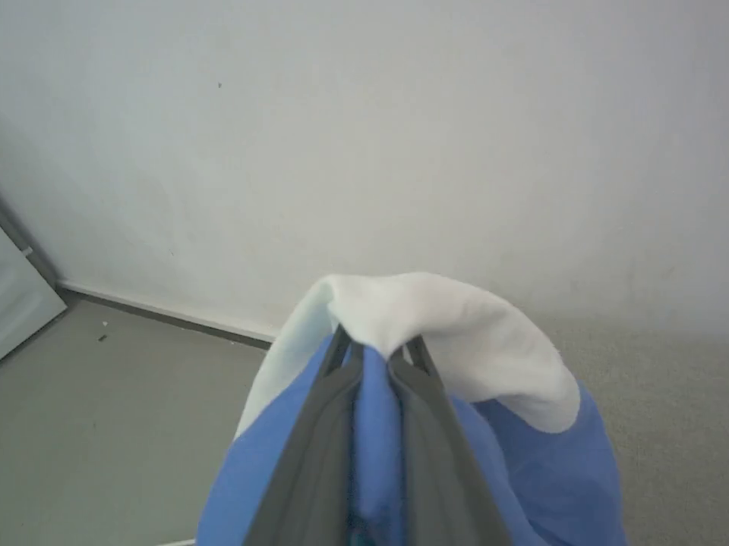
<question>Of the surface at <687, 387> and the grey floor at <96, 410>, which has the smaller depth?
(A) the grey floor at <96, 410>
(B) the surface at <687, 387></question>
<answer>B</answer>
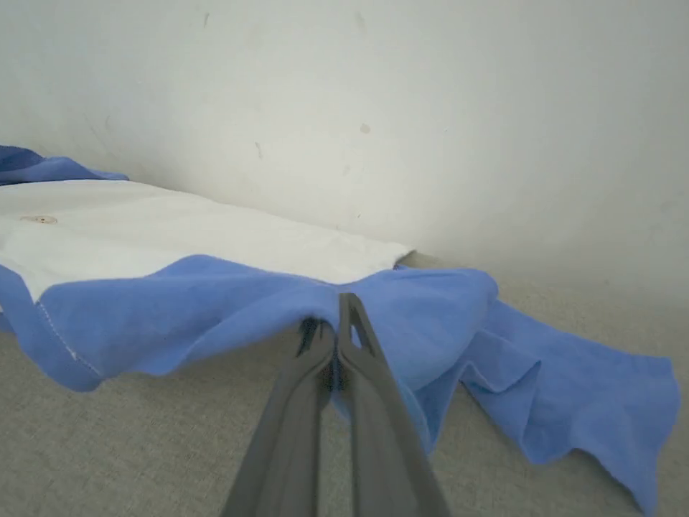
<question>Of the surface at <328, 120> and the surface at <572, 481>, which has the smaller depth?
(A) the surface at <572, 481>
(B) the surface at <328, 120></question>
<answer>A</answer>
